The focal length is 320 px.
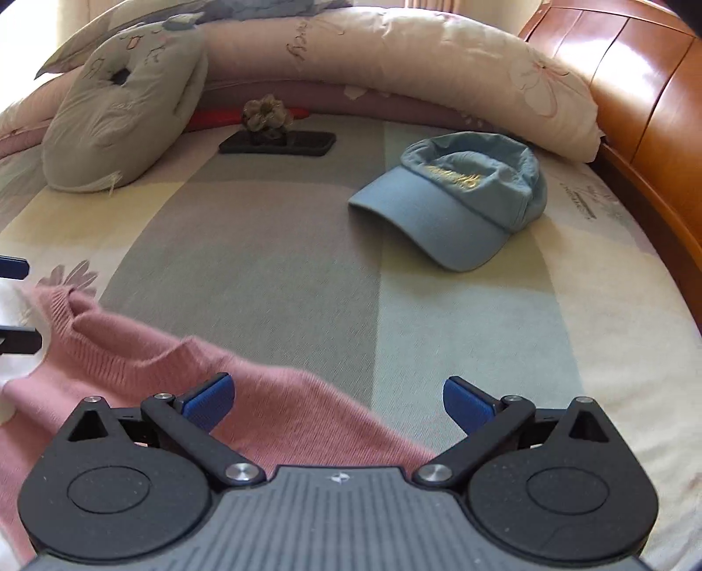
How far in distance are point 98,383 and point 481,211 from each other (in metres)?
0.343

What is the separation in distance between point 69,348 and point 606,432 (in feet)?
0.874

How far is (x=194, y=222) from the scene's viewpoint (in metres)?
0.302

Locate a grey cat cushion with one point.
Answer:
(119, 114)

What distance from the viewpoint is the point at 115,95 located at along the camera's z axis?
33.3 cm

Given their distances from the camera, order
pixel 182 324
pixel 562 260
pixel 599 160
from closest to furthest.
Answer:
pixel 182 324 → pixel 562 260 → pixel 599 160

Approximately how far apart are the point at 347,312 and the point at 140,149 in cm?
36.3

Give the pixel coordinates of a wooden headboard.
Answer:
[650,101]

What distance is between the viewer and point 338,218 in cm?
31.3

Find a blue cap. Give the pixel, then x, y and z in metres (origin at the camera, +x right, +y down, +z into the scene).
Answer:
(456, 198), at (0.113, -0.100, 0.289)

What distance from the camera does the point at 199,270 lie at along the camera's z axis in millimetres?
262

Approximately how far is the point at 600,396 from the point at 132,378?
13.03 inches

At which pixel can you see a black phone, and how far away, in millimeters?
[281, 146], 401 millimeters

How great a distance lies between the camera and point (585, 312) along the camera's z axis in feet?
0.829

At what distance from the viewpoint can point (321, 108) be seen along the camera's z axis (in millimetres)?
515

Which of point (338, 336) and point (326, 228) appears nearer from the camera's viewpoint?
point (338, 336)

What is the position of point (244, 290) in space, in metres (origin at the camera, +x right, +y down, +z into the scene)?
(-0.075, -0.009, 0.250)

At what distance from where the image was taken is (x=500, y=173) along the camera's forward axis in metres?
0.295

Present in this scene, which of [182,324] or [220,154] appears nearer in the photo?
[182,324]

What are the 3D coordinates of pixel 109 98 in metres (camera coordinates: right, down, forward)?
(-0.355, -0.313, 0.334)

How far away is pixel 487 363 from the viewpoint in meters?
0.218
